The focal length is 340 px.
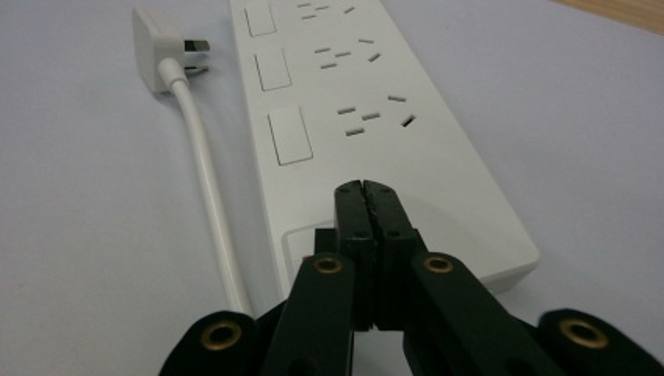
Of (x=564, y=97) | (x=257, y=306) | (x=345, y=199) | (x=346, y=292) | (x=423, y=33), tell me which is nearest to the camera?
(x=346, y=292)

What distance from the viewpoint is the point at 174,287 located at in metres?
0.13

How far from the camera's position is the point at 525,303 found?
0.404 ft

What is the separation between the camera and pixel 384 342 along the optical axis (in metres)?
0.11

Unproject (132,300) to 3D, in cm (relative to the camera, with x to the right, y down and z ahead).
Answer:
(-7.7, 4.3, 13.0)

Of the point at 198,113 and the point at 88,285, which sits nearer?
the point at 88,285

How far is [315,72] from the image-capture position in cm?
16.0

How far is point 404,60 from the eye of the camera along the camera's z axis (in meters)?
0.16

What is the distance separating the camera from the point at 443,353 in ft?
0.18

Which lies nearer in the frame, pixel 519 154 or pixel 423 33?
pixel 519 154

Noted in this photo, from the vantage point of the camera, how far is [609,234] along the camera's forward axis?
0.14 metres

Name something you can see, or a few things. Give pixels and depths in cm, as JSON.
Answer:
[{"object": "power strip", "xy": [368, 118], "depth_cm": 14.3}]

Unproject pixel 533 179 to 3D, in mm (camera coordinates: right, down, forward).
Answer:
(91, -4, 153)

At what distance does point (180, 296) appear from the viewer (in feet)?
0.43

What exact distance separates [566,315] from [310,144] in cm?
10.0

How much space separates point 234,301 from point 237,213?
4.2 centimetres

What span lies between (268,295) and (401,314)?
67 mm

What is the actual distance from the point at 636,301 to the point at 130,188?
8.34 inches
